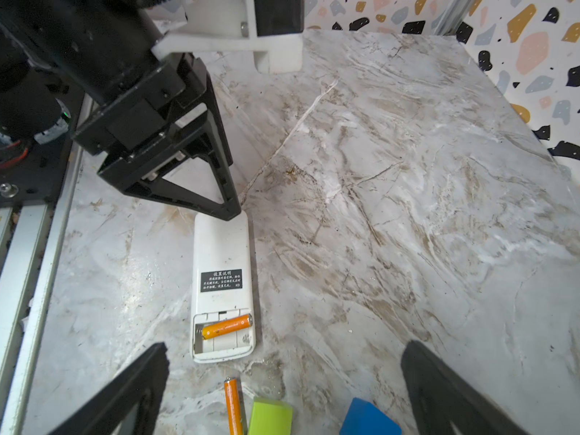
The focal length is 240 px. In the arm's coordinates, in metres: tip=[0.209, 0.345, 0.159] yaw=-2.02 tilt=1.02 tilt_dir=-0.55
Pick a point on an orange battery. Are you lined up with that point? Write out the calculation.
Orange battery: at (237, 323)
Going straight down, the gripper lands at: (258, 364)
Gap right in the image ≈ -0.021 m
Gap up in the image ≈ 0.028 m
Image right, in the arm's axes = (cos(yaw), sin(yaw)) = (cos(-2.02), sin(-2.02)) = (-0.434, -0.901)
Image up, in the arm's axes = (-sin(yaw), cos(yaw)) = (0.901, -0.434)
Move = gap right * image right + gap up * image up = -0.021 * (-0.434, -0.901) + 0.028 * (0.901, -0.434) = (0.034, 0.007) m
Target = tip + move = (0.209, 0.345) + (0.034, 0.007) = (0.243, 0.352) m
Distance to move = sqrt(0.034^2 + 0.007^2) = 0.035 m
Lined up (within 0.02 m)? 0.035 >= 0.02, so no
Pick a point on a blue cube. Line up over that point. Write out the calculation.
Blue cube: at (365, 420)
Going straight down, the gripper lands at: (258, 364)
Gap right in the image ≈ 0.080 m
Gap up in the image ≈ -0.036 m
Image right, in the arm's axes = (cos(yaw), sin(yaw)) = (cos(-2.02), sin(-2.02)) = (-0.434, -0.901)
Image up, in the arm's axes = (-sin(yaw), cos(yaw)) = (0.901, -0.434)
Move = gap right * image right + gap up * image up = 0.080 * (-0.434, -0.901) + (-0.036) * (0.901, -0.434) = (-0.067, -0.056) m
Target = tip + move = (0.209, 0.345) + (-0.067, -0.056) = (0.142, 0.289) m
Distance to move = sqrt((-0.067)^2 + (-0.056)^2) = 0.087 m
Lined up already (within 0.02 m)? 0.087 >= 0.02, so no
